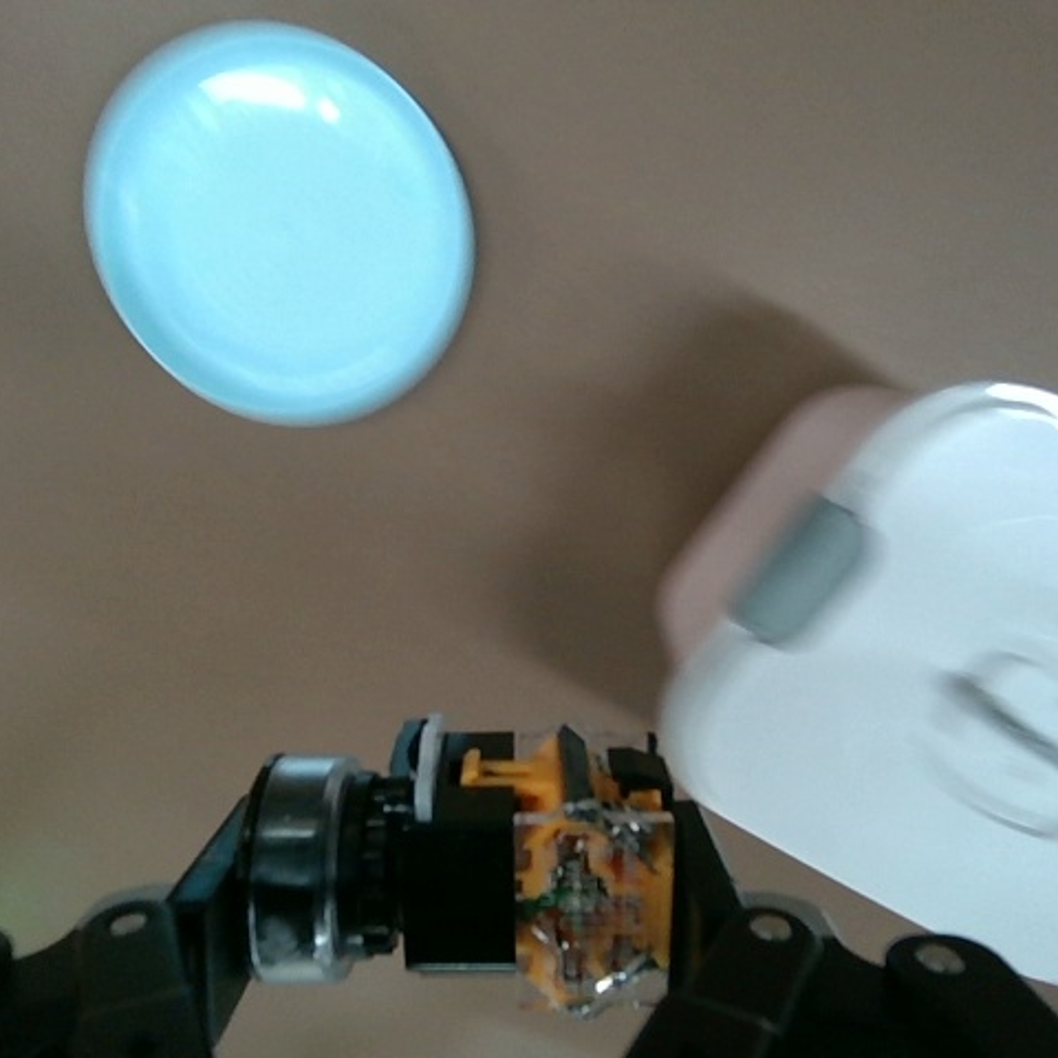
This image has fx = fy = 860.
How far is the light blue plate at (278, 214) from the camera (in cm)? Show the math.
True span ≈ 18.5 cm
Edges: (149, 352), (407, 95)
Span in the image = sqrt((407 - 149)^2 + (352 - 95)^2) = 364 px
Distance = focal length * true span / span in the image = 860 * 18.5 / 364 = 43.7 cm
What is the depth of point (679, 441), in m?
0.497
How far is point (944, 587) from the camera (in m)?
0.365
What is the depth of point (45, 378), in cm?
46.1
